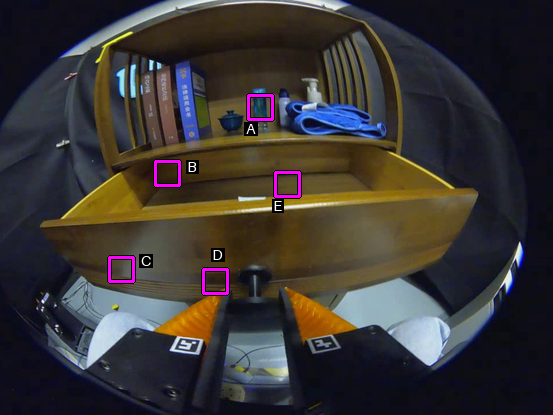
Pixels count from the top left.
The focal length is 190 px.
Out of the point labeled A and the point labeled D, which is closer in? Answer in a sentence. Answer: Measured from the camera, the closer of the point labeled A and the point labeled D is the point labeled D.
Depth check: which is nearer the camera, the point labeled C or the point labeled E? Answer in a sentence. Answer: Comparing the point labeled C and the point labeled E, the smaller distance from the camera belongs to the point labeled C.
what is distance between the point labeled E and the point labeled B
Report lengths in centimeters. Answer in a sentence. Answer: The actual distance between the point labeled E and the point labeled B is close to 27.2 centimeters.
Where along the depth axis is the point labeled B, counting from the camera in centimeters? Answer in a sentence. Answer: Measured from the camera, the point labeled B is 37.8 centimeters away.
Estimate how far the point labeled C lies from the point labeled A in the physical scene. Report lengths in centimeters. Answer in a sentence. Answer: From the point labeled A to the point labeled C it is 51.1 centimeters.
